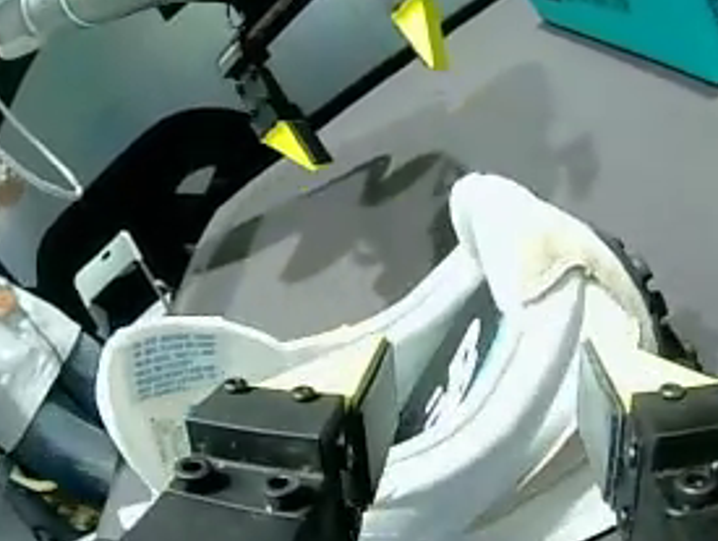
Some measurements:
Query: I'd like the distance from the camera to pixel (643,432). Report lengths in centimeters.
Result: I'd estimate 7.4 centimeters.
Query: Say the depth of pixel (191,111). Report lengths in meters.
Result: Close to 2.553 meters.
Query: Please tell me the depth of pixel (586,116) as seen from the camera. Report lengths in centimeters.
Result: 37.7 centimeters from the camera.
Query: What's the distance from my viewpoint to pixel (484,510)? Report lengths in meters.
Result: It's 0.155 meters away.
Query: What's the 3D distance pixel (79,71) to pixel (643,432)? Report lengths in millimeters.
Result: About 2932 millimeters.
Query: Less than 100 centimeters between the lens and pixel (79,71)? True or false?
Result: False.
